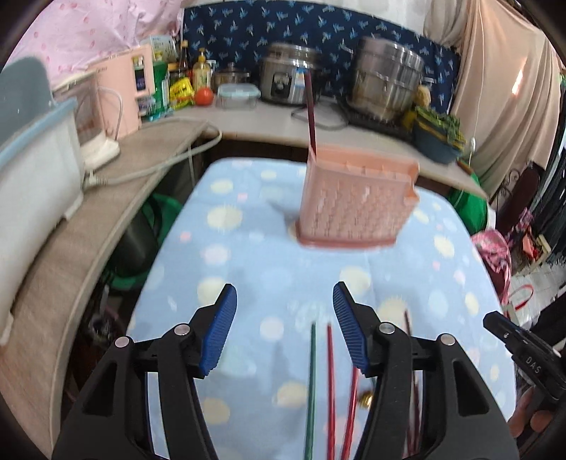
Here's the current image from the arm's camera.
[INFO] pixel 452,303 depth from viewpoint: 28.4 centimeters.
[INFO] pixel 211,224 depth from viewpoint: 35.8 centimeters.
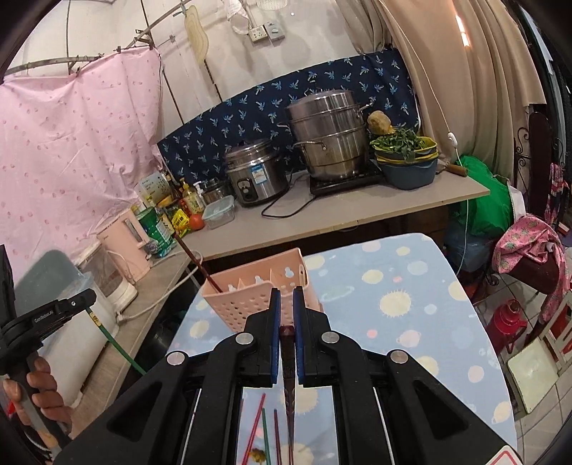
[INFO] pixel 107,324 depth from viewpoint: 42.9 centimeters.
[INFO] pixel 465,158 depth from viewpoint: 81.6 centimeters.
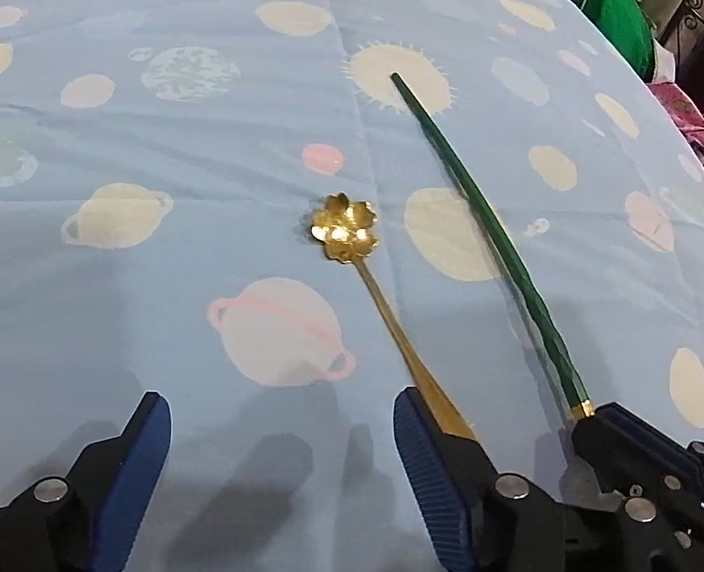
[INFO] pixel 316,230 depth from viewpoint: 18.1 centimeters.
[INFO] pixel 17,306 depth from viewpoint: 13.8 centimeters.
